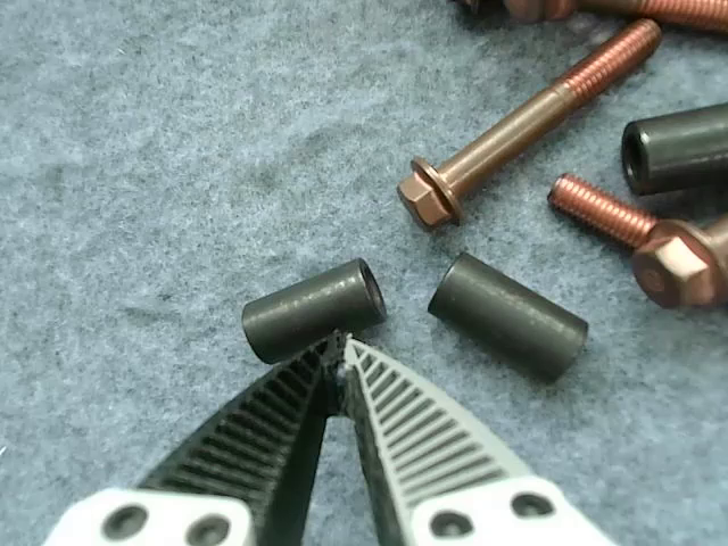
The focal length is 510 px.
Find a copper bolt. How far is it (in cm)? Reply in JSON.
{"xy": [430, 193], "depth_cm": 12.3}
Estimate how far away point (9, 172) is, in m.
0.171
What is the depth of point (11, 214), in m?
0.169
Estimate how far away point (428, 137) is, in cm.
14.2
